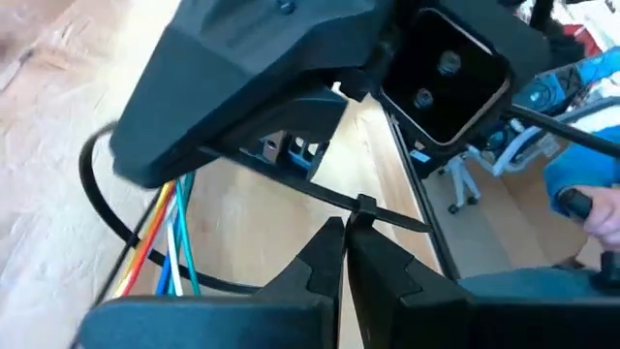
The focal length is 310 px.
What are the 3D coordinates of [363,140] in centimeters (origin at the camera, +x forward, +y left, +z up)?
(33.2, -5.4, 3.9)

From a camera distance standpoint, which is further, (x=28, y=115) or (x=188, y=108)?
(x=28, y=115)

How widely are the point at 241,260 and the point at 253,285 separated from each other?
0.015 meters

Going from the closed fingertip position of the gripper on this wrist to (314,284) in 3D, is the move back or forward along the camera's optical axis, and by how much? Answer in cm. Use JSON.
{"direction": "back", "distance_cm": 4.8}

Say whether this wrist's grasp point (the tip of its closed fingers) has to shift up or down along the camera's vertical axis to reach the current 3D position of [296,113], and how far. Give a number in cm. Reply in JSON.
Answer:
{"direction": "up", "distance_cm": 4.2}

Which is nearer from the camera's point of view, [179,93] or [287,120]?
[179,93]

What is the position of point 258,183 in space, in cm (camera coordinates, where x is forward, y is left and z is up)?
(20.9, 3.6, -0.4)

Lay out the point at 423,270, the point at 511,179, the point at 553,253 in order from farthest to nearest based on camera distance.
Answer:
the point at 511,179, the point at 553,253, the point at 423,270

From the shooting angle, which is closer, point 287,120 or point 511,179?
point 287,120

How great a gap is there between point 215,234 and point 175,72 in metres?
0.110

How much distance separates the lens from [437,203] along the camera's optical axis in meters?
1.876

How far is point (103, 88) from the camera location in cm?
17.9

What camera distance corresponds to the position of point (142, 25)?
230mm

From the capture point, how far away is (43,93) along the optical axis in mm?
156

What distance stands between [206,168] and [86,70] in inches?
3.44

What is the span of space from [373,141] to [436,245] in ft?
0.413

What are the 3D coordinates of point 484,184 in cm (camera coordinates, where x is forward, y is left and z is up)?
(219.0, -121.2, -5.4)

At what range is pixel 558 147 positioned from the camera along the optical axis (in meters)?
1.845

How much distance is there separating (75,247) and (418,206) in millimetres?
282

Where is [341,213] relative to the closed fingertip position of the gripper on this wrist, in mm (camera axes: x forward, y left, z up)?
(132, -12, -9)

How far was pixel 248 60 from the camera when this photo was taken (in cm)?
8.0

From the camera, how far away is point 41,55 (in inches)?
6.59

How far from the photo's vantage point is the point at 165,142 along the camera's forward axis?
7.4cm

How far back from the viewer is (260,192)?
0.205 m

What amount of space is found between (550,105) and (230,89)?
0.566 m

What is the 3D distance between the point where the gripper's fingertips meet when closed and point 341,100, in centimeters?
5.0

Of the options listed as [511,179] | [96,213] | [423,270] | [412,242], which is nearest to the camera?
[423,270]
